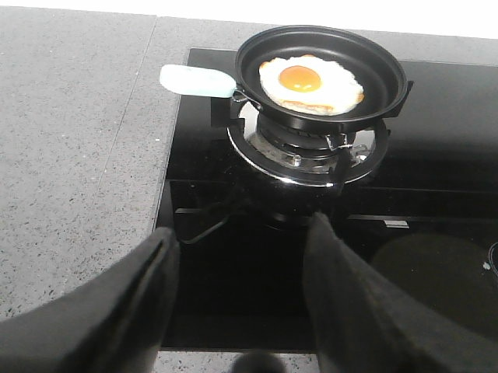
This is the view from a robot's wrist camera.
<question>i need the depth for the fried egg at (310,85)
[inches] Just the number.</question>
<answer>14.5</answer>
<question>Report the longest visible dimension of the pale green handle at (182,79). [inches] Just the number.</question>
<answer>2.5</answer>
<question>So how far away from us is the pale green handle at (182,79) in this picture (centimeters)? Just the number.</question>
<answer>29.4</answer>
